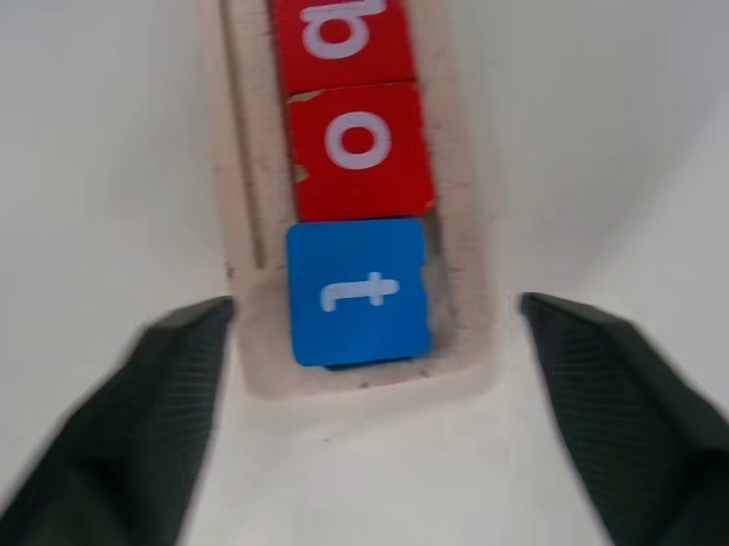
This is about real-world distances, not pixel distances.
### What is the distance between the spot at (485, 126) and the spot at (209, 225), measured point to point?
3.0 inches.

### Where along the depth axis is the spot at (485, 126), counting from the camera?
4.6 inches.

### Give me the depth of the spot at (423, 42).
4.5 inches.

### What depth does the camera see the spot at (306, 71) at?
4.4 inches.

